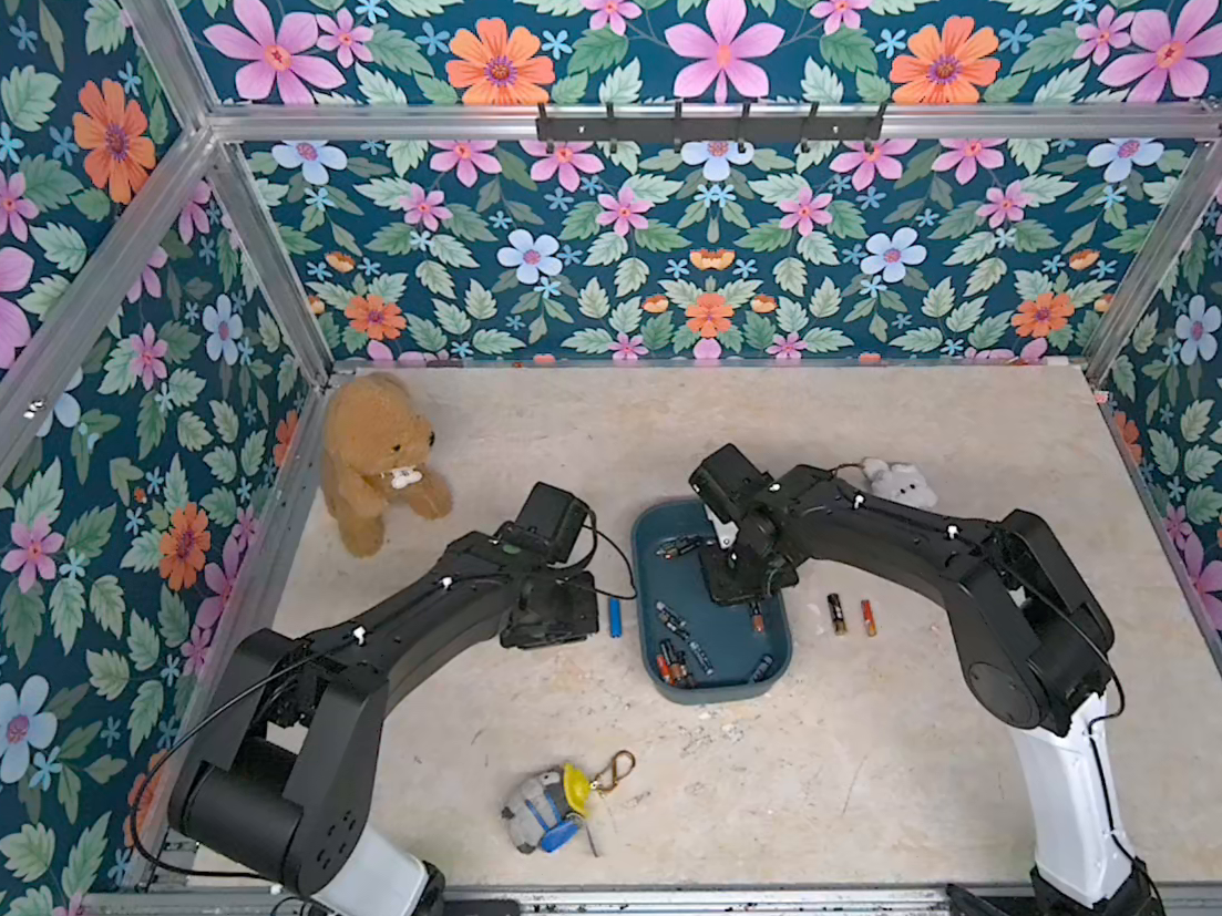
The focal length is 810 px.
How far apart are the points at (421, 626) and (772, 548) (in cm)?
33.6
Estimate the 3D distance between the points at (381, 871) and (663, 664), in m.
0.392
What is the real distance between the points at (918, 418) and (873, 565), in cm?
57.0
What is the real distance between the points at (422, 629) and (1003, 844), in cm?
63.4
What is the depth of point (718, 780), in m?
0.855
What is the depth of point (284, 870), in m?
0.440
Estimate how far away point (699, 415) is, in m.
1.171
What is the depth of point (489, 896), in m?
0.775
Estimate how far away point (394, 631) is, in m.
0.528
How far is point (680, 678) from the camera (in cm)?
90.9
